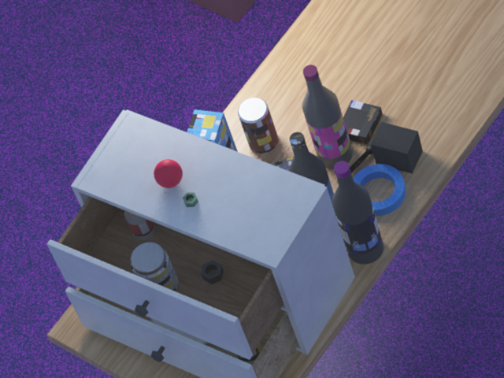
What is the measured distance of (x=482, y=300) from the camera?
535.5 cm

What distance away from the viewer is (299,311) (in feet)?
14.644

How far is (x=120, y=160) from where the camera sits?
4513 millimetres

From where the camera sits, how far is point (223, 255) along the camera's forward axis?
4.530m

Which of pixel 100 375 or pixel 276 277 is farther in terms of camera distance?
pixel 100 375

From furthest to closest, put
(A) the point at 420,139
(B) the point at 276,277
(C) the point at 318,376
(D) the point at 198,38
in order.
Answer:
(D) the point at 198,38 > (C) the point at 318,376 > (A) the point at 420,139 > (B) the point at 276,277

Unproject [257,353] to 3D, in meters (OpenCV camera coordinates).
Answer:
(0.012, 0.325, 4.505)

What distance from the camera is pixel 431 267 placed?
17.826 feet

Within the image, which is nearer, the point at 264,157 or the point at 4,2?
the point at 264,157

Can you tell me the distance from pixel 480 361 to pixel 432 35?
0.810m

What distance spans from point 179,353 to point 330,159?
55.9 cm

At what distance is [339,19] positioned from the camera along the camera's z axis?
5.029 metres

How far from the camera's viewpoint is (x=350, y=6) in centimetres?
504.2

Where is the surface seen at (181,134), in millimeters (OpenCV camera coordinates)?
(-140, -109, 4518)

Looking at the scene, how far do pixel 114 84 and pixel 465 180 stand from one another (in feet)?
3.261

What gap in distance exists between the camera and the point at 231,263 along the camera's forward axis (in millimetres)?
4515

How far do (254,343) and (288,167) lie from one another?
0.541 metres

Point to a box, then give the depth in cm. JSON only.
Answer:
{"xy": [361, 120], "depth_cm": 483.1}
